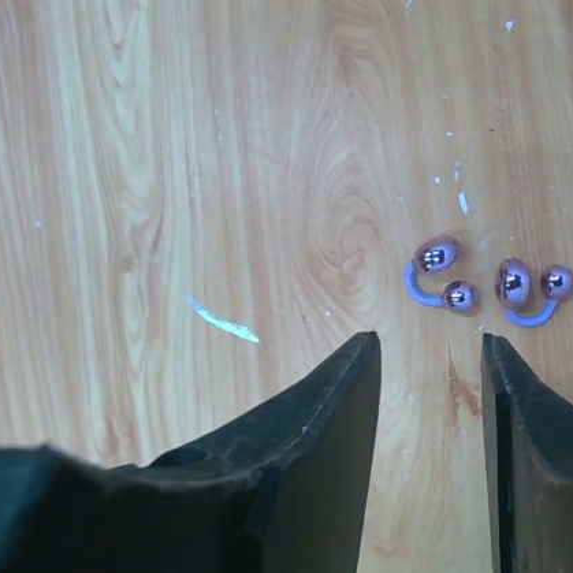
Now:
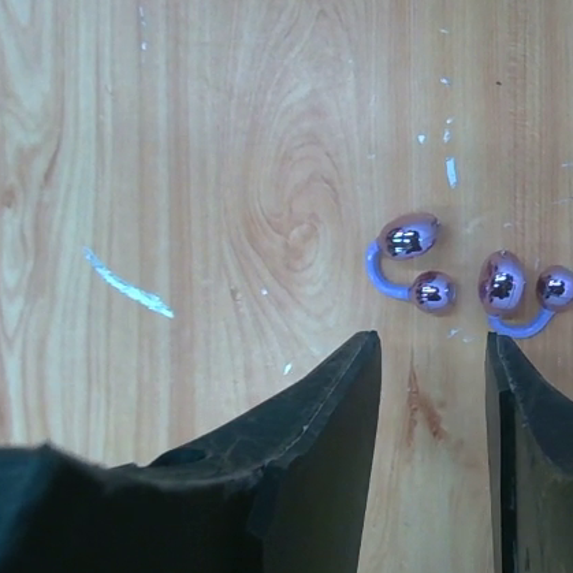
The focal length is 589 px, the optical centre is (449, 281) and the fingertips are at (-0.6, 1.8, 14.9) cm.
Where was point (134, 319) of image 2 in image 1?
[229, 347]
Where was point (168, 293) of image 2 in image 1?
[254, 323]
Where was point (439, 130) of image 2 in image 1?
[450, 171]
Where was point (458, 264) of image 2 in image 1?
[478, 273]
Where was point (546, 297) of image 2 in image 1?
[549, 290]
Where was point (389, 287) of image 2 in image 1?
[425, 297]
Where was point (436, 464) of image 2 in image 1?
[479, 438]
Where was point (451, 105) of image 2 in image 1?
[457, 151]
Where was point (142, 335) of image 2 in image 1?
[236, 359]
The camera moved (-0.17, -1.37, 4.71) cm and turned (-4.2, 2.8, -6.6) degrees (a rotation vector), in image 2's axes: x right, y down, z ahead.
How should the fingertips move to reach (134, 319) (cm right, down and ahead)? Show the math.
In image 1: (229, 347)
Lens distortion: small
Corrected for the turn = (229, 347) rotated by (4.2, -2.8, 6.6) degrees = (193, 277)
Shift in x = 193 − 134 = 59 px
Pixels from centre = 193 − 449 = -256 px
Depth = (focal length × move right − pixels from centre × move ahead) ÷ shift = (589 × (-0.17) − (-256) × 4.71) ÷ 59 = (-100.13 − (-1205.76)) ÷ 59 = 1105.63 ÷ 59 = 18.7 cm
Right of the camera = (x − centre x) × depth ÷ focal length = (134 − 449) × 18.7 ÷ 589 = -10.0 cm
Down from the camera = (y − centre y) × depth ÷ focal length = (319 − 281) × 18.7 ÷ 589 = 1.2 cm
Offset = (right, down, depth) − fingertips = (-10.0, 1.2, 18.7) − (-0.6, 1.8, 14.9) = (-9.4, -0.6, 3.8) cm
Between the fingers? no
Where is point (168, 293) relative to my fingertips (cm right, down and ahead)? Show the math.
In image 1: (254, 323)
Lens distortion: small
Corrected for the turn = (254, 323) rotated by (4.2, -2.8, 6.6) degrees = (221, 255)
Shift in x = 221 − 168 = 53 px
Pixels from centre = 221 − 449 = -228 px
Depth = (focal length × move right − pixels from centre × move ahead) ÷ shift = (589 × (-0.17) − (-228) × 4.71) ÷ 53 = (-100.13 − (-1073.88)) ÷ 53 = 973.75 ÷ 53 = 18.4 cm
Right of the camera = (x − centre x) × depth ÷ focal length = (168 − 449) × 18.4 ÷ 589 = -8.8 cm
Down from the camera = (y − centre y) × depth ÷ focal length = (293 − 281) × 18.4 ÷ 589 = 0.4 cm
Offset = (right, down, depth) − fingertips = (-8.8, 0.4, 18.4) − (-0.6, 1.8, 14.9) = (-8.2, -1.4, 3.5) cm
Between the fingers? no
